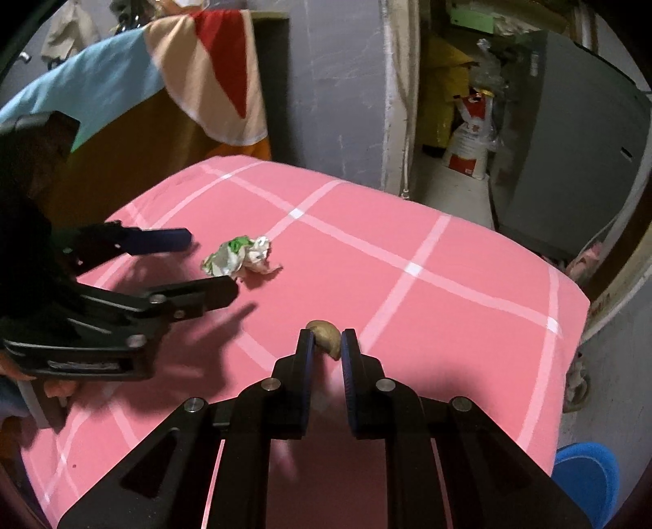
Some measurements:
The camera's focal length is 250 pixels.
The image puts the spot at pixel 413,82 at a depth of 35.9 cm.
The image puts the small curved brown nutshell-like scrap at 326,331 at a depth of 12.4 cm.
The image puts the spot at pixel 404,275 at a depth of 16.0 cm.
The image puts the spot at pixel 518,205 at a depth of 66.5 cm.
